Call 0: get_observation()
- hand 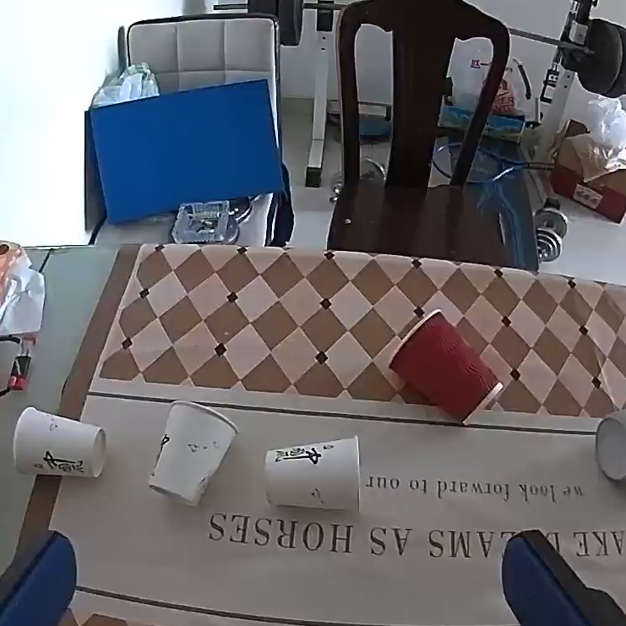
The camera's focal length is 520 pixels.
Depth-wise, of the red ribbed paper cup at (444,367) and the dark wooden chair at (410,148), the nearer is the red ribbed paper cup.
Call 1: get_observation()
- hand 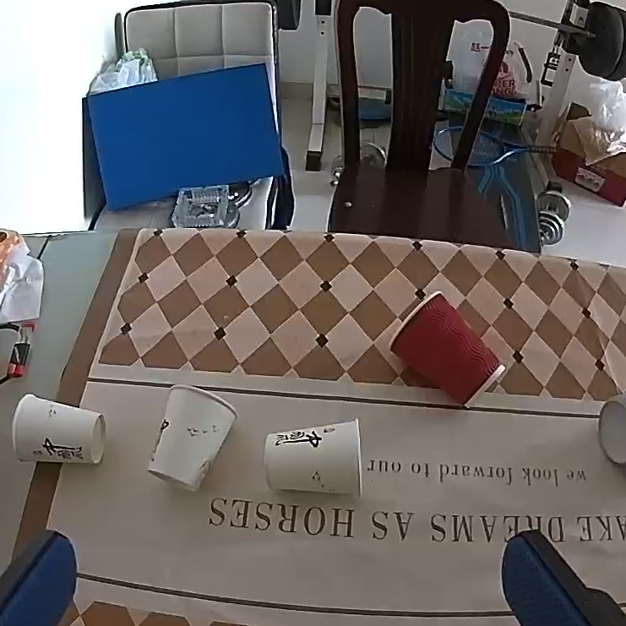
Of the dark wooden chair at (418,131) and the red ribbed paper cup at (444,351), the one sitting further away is the dark wooden chair.
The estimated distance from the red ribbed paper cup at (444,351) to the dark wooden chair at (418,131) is 93.1 cm.
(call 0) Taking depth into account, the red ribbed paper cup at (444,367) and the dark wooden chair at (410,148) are 92.7 cm apart.
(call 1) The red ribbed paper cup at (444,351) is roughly 10.8 cm across.
